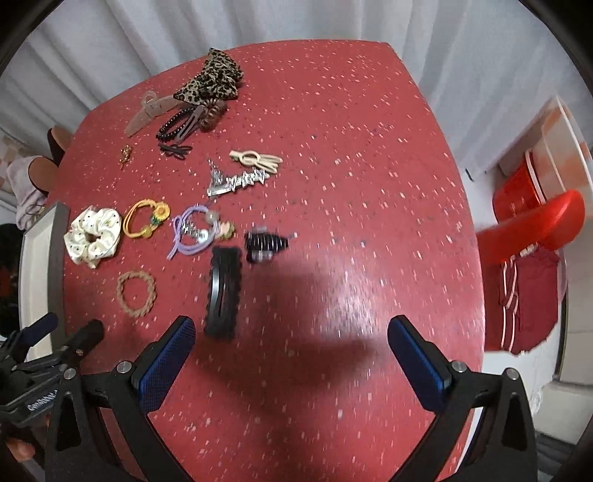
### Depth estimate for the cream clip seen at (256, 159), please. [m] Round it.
0.22 m

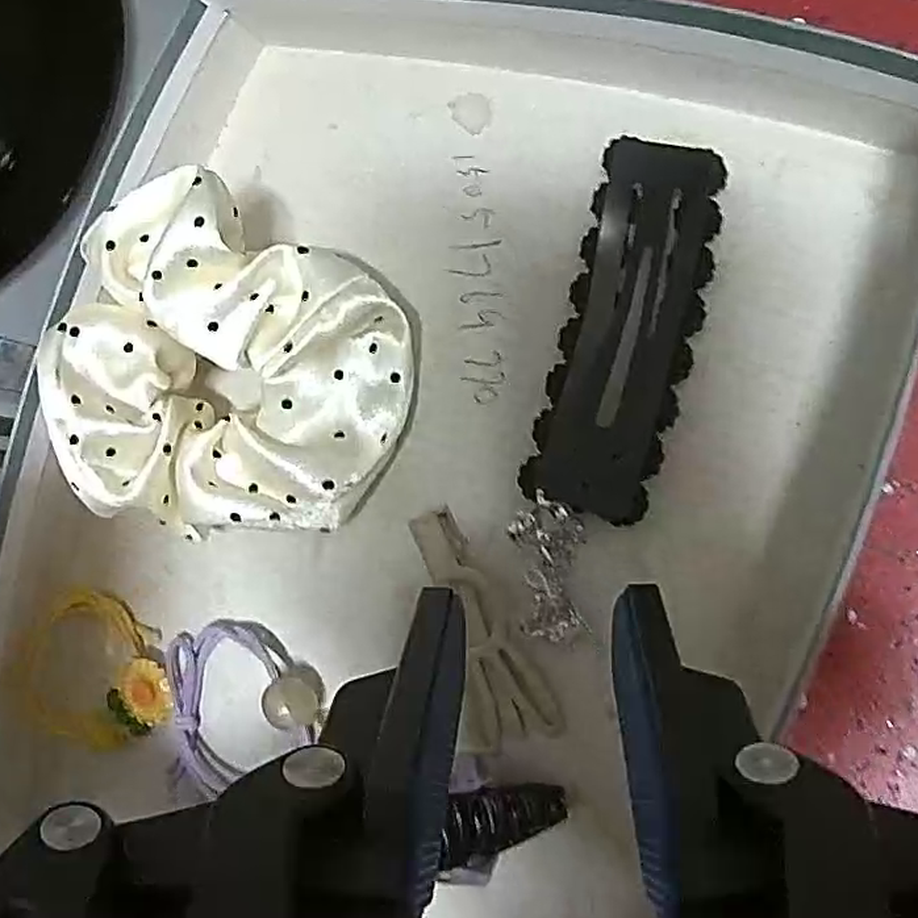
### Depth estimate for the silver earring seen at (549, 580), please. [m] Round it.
0.17 m

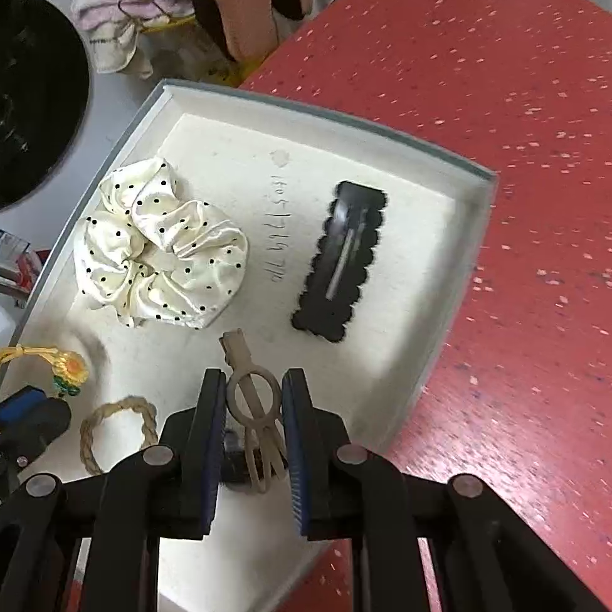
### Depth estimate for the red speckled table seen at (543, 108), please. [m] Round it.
0.18 m

